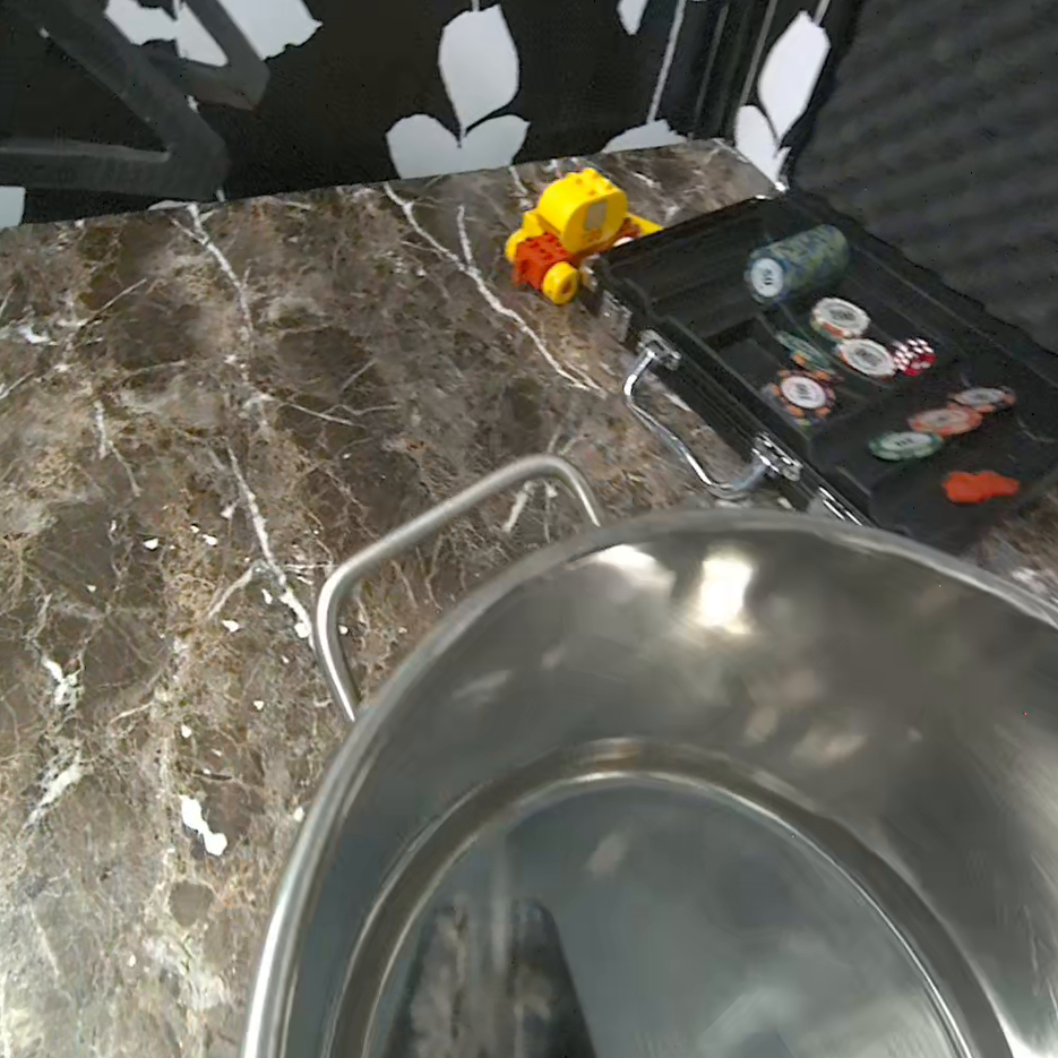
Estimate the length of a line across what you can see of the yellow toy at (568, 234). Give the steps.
True size ≈ 9.6 cm
Edge pixels: (514, 279), (622, 192)
Apparent size = √((622 − 514)² + (279 − 192)²) = 139 px
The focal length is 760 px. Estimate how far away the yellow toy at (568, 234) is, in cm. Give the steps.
Depth = focal length × true size / apparent size = 760 × 9.6 / 139 = 52.5 cm
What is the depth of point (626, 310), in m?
0.52
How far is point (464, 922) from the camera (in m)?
0.31
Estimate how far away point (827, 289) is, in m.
0.58
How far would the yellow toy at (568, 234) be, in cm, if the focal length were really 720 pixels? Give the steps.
Depth = focal length × true size / apparent size = 720 × 9.6 / 139 = 49.7 cm
